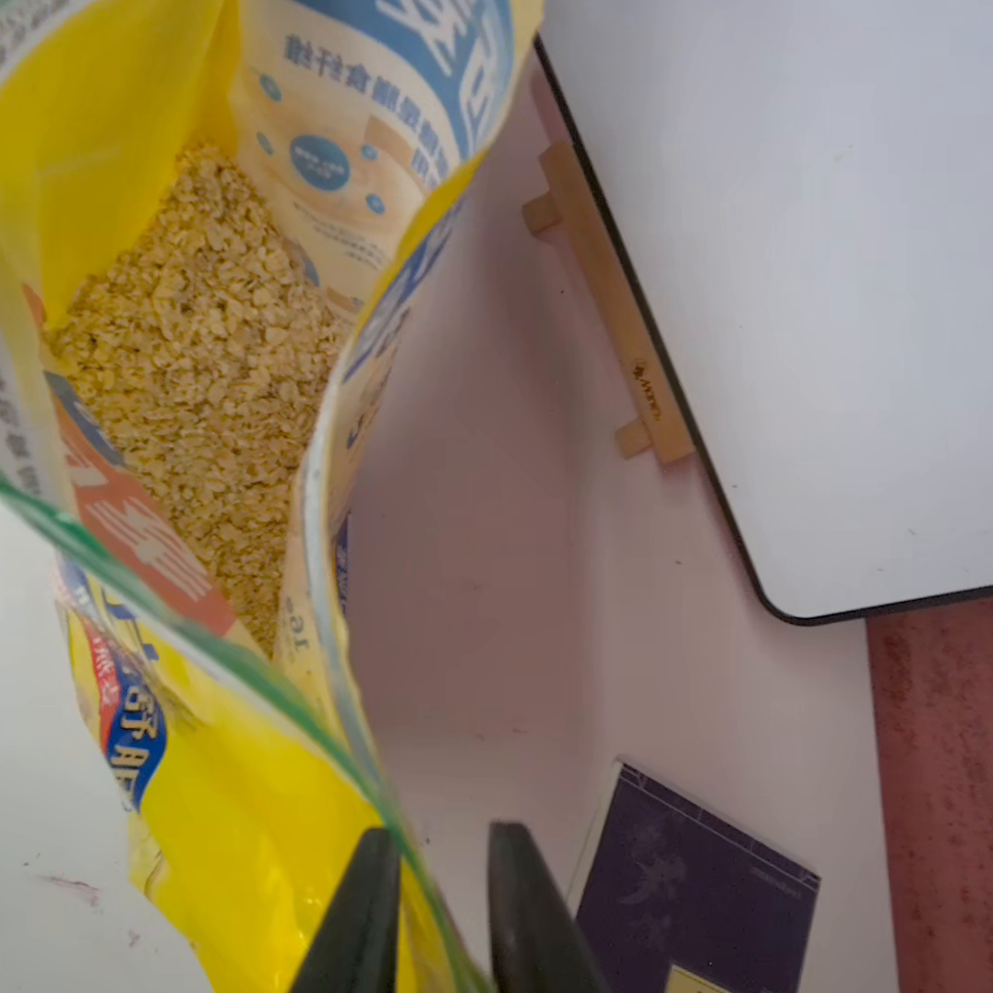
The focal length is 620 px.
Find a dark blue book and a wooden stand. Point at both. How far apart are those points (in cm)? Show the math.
Dark blue book: pixel (696, 906), depth: about 39.3 cm
Wooden stand: pixel (567, 207), depth: about 37.4 cm
Offset in the image plane: about 41.3 cm
Depth offset = 39.3 - 37.4 = 1.9 cm
Distance = sqrt(offset in the image plane^2 + depth offset^2) = sqrt(41.3^2 + 1.9^2) = 41.3 cm
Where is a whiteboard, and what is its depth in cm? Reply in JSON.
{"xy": [966, 191], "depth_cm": 28.6}
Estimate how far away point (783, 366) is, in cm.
34.8
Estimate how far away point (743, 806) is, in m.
0.428
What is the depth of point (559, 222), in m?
0.426
